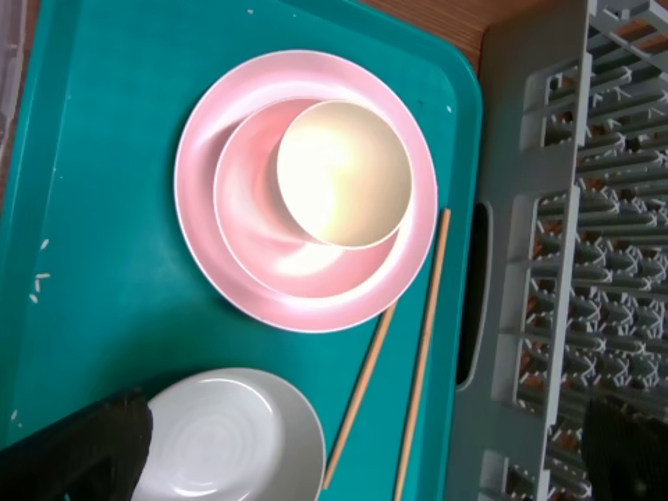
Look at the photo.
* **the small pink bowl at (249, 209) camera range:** 277mm
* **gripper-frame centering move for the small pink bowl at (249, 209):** 73mm left, then 27mm down
